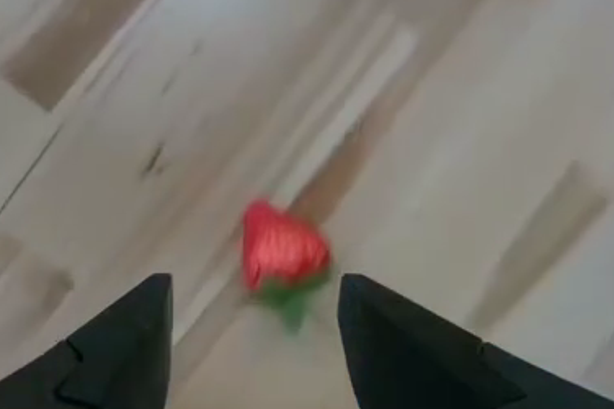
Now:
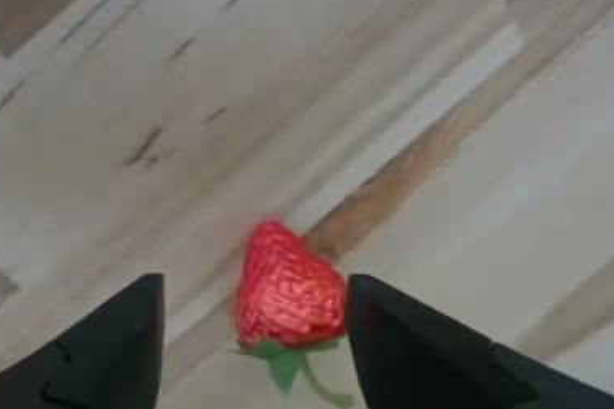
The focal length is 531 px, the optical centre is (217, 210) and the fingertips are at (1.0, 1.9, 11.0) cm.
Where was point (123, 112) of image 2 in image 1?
[134, 136]
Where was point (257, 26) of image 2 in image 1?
[219, 59]
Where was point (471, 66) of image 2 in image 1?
[381, 64]
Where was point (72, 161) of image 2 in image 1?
[103, 178]
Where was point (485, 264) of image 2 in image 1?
[439, 215]
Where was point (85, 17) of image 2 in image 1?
[99, 72]
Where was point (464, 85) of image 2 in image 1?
[380, 79]
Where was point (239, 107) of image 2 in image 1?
[217, 119]
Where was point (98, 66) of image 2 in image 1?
[112, 106]
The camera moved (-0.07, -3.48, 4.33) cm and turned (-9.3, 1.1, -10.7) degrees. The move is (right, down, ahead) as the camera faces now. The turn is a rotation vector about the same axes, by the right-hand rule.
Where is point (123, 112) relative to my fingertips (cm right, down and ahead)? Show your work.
In image 1: (134, 136)
Lens distortion: small
Without the rotation = (134, 136) rotated by (9.3, -1.1, 10.7) degrees = (144, 29)
Parallax in y = 29 − 112 = -83 px
Pixels from centre = 29 − 210 = -181 px
Depth = (focal length × move down − pixels from centre × move ahead) ÷ parallax = (531 × (-3.48) − (-181) × 4.33) ÷ (-83) = (-1847.88 − (-783.73)) ÷ (-83) = -1064.15 ÷ (-83) = 12.8 cm
Right of the camera = (x − centre x) × depth ÷ focal length = (123 − 217) × 12.8 ÷ 531 = -2.3 cm
Down from the camera = (y − centre y) × depth ÷ focal length = (112 − 210) × 12.8 ÷ 531 = -2.4 cm
Offset = (right, down, depth) − fingertips = (-2.3, -2.4, 12.8) − (1.0, 1.9, 11.0) = (-3.3, -4.3, 1.8) cm
Would the fingertips close on that exact spot? no
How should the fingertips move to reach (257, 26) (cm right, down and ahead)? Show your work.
In image 1: (219, 59)
Lens distortion: small
Without the rotation = (219, 59) rotated by (9.3, -1.1, 10.7) degrees = (247, -37)
Parallax in y = -37 − 26 = -63 px
Pixels from centre = -37 − 210 = -247 px
Depth = (focal length × move down − pixels from centre × move ahead) ÷ parallax = (531 × (-3.48) − (-247) × 4.33) ÷ (-63) = (-1847.88 − (-1069.51)) ÷ (-63) = -778.37 ÷ (-63) = 12.4 cm
Right of the camera = (x − centre x) × depth ÷ focal length = (257 − 217) × 12.4 ÷ 531 = 0.9 cm
Down from the camera = (y − centre y) × depth ÷ focal length = (26 − 210) × 12.4 ÷ 531 = -4.3 cm
Offset = (right, down, depth) − fingertips = (0.9, -4.3, 12.4) − (1.0, 1.9, 11.0) = (-0.1, -6.2, 1.4) cm
Would the fingertips close on that exact spot? no
